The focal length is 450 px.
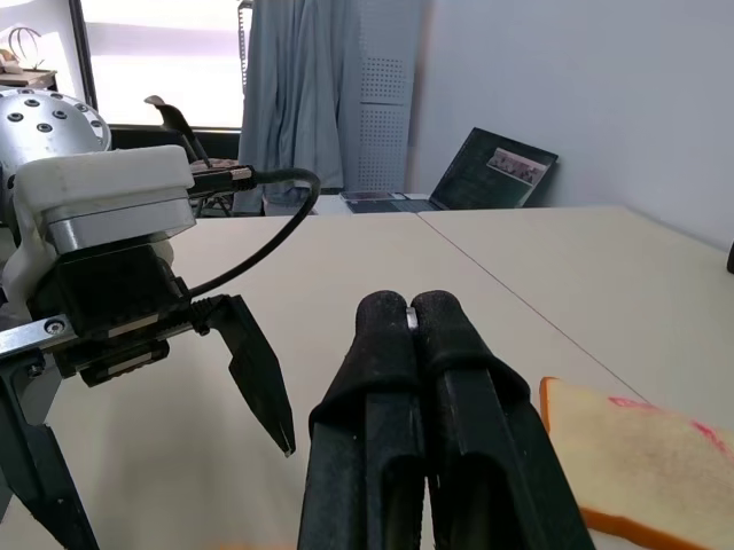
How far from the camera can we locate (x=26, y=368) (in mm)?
147

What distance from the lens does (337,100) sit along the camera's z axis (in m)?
1.343

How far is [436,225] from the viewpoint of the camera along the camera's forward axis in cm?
64.5

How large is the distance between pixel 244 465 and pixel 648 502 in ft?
0.708

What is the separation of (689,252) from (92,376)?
2.335 feet

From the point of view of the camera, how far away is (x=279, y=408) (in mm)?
196

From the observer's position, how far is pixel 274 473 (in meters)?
0.242

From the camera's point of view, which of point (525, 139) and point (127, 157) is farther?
point (525, 139)

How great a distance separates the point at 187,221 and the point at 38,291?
0.063 metres

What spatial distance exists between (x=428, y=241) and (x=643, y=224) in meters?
0.389

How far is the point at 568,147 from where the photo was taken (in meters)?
0.892

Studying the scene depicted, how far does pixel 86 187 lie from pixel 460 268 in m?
0.424

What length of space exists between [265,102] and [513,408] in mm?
1336

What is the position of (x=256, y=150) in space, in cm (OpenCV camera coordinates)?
(-30.7, -36.6, 132.2)

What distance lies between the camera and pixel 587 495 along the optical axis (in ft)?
0.776

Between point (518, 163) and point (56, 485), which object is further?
point (518, 163)

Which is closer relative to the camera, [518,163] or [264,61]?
[518,163]

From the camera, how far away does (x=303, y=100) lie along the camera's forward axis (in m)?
1.276

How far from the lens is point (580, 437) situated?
27.3cm

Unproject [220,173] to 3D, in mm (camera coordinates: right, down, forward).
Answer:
(-54, -39, 172)

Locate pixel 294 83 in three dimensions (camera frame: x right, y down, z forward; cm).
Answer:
(-18.8, -54.1, 126.1)

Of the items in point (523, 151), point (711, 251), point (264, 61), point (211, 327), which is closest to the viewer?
point (211, 327)

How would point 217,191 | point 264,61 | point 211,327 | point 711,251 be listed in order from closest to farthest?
point 217,191 → point 211,327 → point 711,251 → point 264,61
